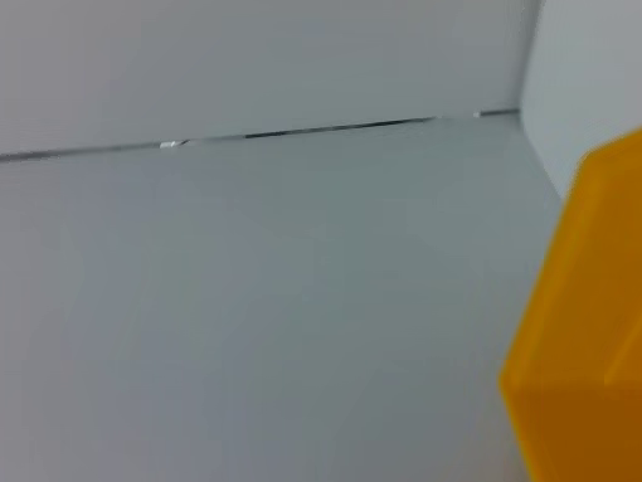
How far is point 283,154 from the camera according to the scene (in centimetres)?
68.5

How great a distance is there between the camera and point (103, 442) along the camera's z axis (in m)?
0.482

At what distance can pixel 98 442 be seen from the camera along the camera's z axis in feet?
1.581

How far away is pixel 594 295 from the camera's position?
1.276ft

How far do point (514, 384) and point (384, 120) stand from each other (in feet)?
1.073

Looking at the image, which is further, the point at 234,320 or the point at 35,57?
the point at 35,57

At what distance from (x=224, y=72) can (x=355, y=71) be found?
0.113 meters

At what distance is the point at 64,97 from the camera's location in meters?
0.646

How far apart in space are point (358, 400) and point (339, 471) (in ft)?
0.173

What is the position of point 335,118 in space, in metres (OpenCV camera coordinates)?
(0.013, -0.111, 0.700)

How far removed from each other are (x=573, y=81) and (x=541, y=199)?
98 millimetres

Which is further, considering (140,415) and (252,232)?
(252,232)

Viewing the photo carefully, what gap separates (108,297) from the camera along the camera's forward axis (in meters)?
0.567

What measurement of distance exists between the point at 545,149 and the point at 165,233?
0.329 meters

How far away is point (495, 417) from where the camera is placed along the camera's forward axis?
499 millimetres

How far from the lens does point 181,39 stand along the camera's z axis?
0.625 meters

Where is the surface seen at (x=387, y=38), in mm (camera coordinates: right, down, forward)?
(55, -170, 651)

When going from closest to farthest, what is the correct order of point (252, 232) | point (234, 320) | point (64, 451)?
point (64, 451) < point (234, 320) < point (252, 232)

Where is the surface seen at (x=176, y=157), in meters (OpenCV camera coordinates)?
(-0.128, -0.074, 0.681)

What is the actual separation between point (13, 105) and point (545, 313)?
0.472m

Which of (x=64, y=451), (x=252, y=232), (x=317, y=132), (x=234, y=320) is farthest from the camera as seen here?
(x=317, y=132)

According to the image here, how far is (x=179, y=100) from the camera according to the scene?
2.177 ft

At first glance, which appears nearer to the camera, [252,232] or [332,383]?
[332,383]
